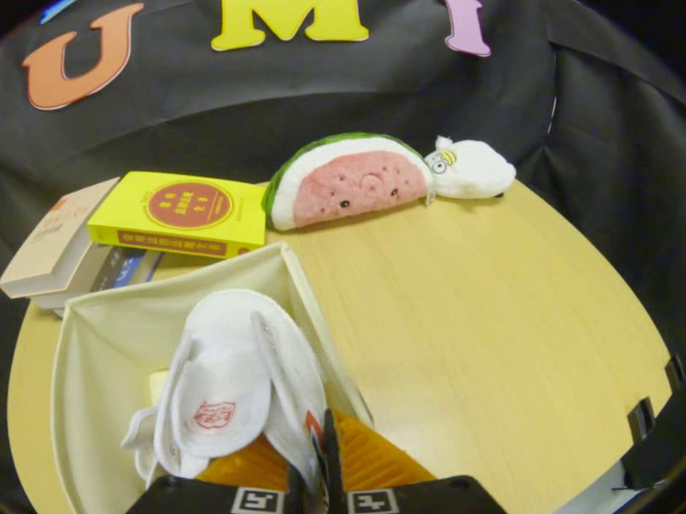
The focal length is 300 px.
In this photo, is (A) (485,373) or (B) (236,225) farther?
(B) (236,225)

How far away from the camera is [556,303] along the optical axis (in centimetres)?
36.5

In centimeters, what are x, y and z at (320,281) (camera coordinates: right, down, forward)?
(-3.0, 3.8, 39.6)

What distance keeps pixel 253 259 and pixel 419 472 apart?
0.179 metres

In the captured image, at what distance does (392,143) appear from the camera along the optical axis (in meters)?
0.472

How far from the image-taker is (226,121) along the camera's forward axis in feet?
1.884

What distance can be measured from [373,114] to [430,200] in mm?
333

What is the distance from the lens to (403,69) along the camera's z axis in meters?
0.602

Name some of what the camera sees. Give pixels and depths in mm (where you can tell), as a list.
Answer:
- watermelon-slice plush (348, 182): 441 mm
- small white plush toy (471, 169): 511 mm
- cream fabric storage box (96, 360): 174 mm
- yellow book (182, 213): 386 mm
- pale wooden tabletop (481, 333): 328 mm
- white shoe (228, 388)

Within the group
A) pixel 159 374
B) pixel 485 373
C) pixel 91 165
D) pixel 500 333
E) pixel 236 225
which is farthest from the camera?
pixel 91 165

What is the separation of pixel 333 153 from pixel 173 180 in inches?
10.82

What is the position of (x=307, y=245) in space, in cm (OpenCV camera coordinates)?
(-5.5, -2.2, 46.0)

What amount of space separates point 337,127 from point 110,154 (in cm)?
56.6

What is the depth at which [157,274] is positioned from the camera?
38.5 centimetres

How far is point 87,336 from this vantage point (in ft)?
0.565

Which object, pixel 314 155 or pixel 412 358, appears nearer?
pixel 412 358

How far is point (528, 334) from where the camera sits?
0.324 metres

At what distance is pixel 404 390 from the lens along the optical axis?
274 mm
